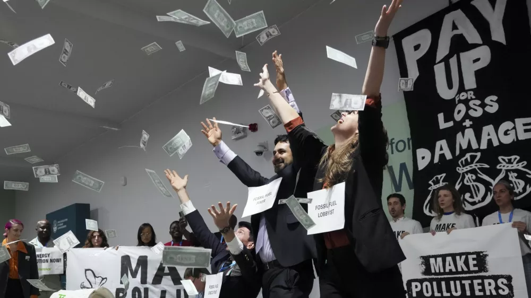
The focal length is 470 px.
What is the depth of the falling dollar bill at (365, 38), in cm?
314.6
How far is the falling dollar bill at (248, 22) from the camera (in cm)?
311.5
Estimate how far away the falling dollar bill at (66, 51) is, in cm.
361.3
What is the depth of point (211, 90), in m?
3.203
